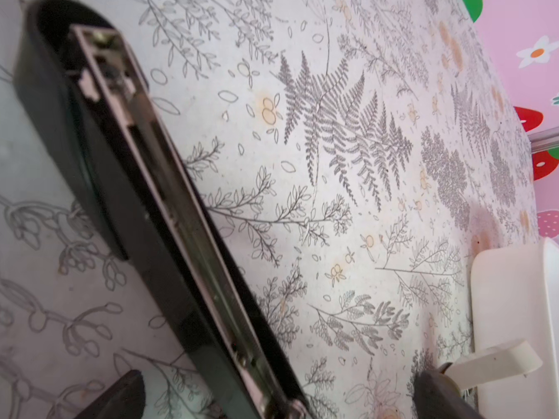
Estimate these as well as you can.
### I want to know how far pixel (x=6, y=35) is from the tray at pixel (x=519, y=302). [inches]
15.0

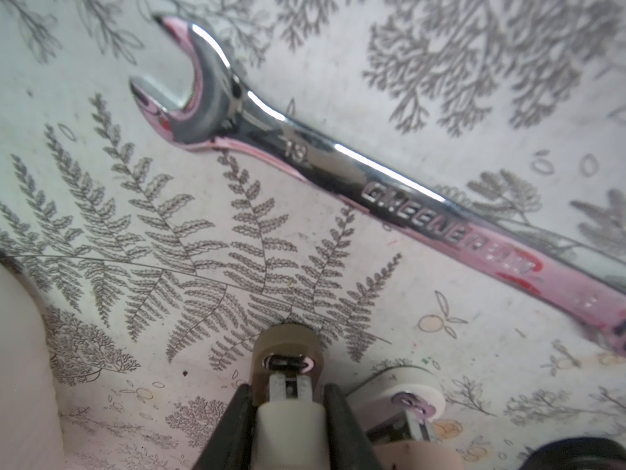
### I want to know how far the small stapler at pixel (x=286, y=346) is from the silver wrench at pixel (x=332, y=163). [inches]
2.4

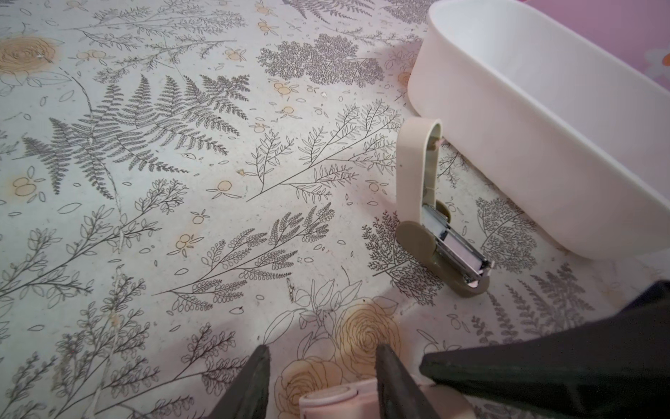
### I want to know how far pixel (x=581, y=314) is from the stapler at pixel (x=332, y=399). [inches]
7.3

